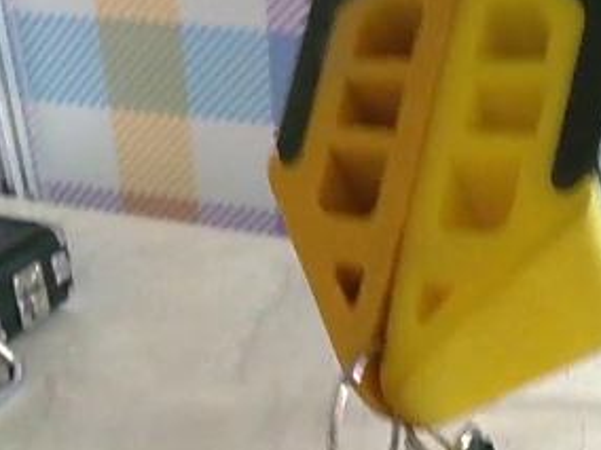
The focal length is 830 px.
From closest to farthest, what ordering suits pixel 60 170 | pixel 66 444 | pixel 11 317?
pixel 66 444 < pixel 11 317 < pixel 60 170

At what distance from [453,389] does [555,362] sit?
0.051 feet

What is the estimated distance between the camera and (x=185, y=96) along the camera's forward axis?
2.709 feet

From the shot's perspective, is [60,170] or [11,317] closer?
[11,317]

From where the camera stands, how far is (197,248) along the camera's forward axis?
2.403ft

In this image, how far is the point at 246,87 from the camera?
797 mm

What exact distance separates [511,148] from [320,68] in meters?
0.034

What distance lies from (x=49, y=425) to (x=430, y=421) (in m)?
0.446

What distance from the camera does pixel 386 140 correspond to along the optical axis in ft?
0.382

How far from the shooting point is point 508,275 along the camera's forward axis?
0.331 feet

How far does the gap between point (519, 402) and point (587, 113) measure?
0.437 m

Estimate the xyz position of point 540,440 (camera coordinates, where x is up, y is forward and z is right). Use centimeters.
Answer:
(-12.8, 47.2, 14.2)

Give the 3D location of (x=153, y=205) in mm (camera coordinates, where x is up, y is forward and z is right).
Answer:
(19, 894, -148)

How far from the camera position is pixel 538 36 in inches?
4.41

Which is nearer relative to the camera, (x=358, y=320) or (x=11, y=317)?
(x=358, y=320)

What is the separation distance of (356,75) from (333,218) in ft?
0.071

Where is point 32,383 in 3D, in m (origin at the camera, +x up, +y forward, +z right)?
(-0.102, 0.558, -0.169)

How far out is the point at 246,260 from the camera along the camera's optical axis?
0.707 meters

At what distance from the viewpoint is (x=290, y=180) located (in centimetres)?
12.3

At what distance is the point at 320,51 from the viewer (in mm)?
127

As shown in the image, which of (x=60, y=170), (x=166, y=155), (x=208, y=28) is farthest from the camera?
(x=60, y=170)

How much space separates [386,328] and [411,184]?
0.020m
